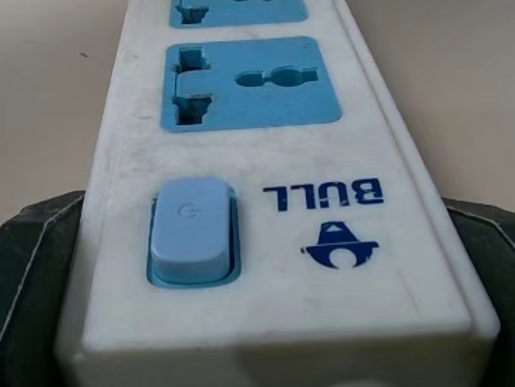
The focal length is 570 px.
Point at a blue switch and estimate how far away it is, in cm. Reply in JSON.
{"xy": [192, 236], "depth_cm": 7.1}
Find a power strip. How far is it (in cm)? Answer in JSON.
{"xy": [273, 288], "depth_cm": 6.8}
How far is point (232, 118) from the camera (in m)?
0.097
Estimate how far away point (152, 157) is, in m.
0.090
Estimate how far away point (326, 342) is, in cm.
6.3
